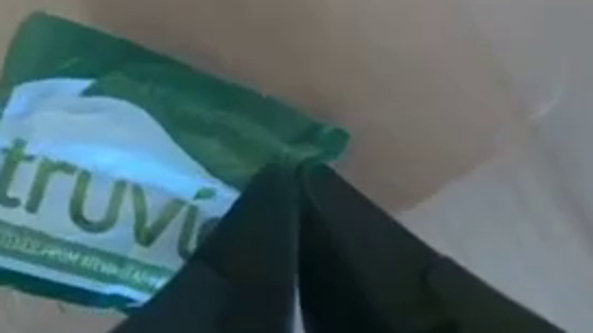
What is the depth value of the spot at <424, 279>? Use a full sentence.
From the viewpoint of this photo, the spot at <424, 279> is 70 mm away.

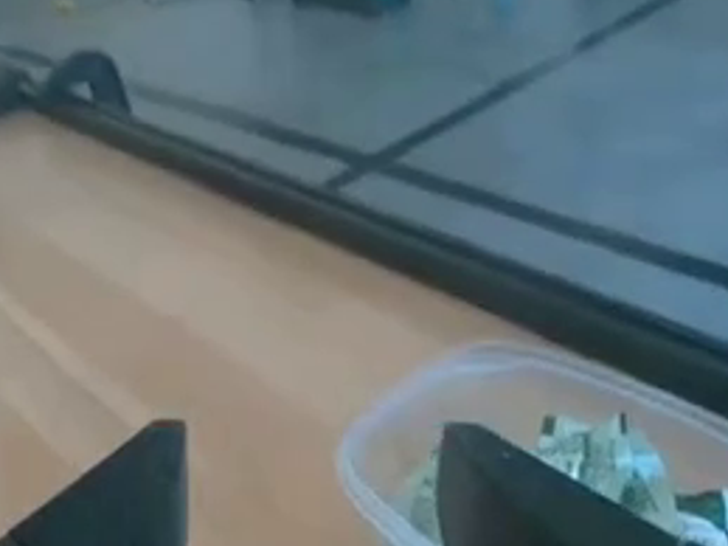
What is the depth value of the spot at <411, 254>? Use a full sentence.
From the viewpoint of this photo, the spot at <411, 254> is 472 mm away.

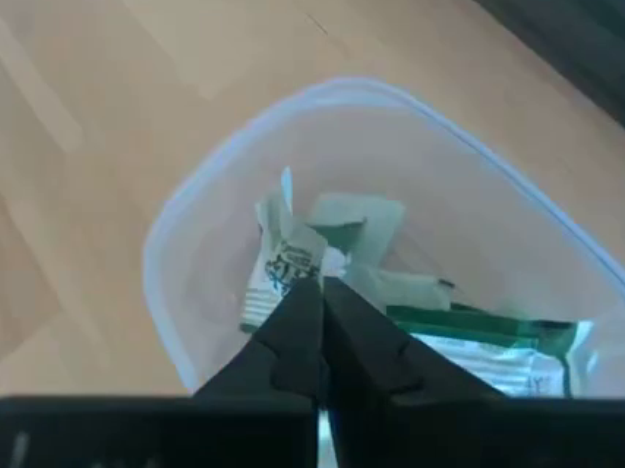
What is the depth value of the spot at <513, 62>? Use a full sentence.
From the viewpoint of this photo, the spot at <513, 62> is 172 mm away.

